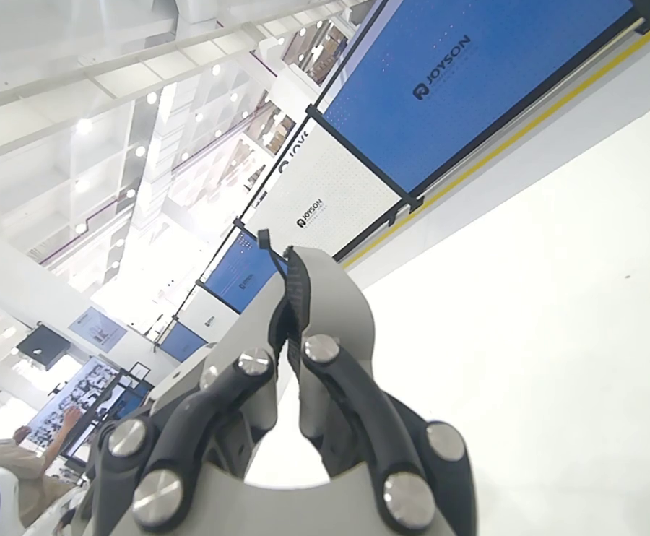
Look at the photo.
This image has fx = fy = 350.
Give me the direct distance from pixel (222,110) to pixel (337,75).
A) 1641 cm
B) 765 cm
B
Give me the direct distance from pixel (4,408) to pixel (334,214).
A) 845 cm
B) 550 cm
A
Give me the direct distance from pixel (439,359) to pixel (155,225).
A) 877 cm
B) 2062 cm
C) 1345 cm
A
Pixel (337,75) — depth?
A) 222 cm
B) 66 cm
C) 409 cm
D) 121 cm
A
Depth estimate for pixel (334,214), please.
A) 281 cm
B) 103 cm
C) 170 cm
A
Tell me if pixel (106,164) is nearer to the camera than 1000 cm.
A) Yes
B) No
A
